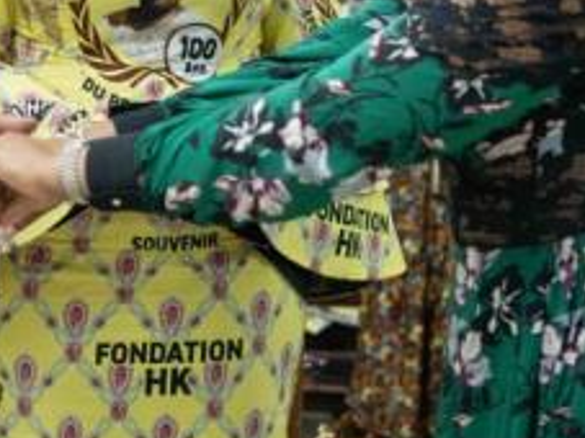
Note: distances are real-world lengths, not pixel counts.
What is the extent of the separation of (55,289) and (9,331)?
8cm

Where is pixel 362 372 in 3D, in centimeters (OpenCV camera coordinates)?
(17, 39, 449)

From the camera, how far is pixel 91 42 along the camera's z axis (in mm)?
2060

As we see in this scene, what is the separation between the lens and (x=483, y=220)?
160cm

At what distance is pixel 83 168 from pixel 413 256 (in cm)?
275

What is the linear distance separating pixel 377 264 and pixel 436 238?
87.4 inches

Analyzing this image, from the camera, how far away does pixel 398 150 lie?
150 cm

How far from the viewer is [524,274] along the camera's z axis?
1580mm

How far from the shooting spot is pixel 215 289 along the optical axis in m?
2.13

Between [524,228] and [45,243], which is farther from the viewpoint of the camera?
[45,243]

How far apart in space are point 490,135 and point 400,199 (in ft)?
9.46

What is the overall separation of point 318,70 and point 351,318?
128 inches

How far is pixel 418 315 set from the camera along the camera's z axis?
439cm

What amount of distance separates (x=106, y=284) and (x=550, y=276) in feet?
2.26

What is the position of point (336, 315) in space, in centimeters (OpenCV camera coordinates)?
(12, 26, 480)

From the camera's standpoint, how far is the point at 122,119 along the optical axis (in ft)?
6.25

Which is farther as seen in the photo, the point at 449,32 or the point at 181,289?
the point at 181,289

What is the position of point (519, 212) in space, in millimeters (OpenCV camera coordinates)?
(200, -6, 1574)

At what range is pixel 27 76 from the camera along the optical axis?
6.74ft

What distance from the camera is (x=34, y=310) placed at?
2.09 metres
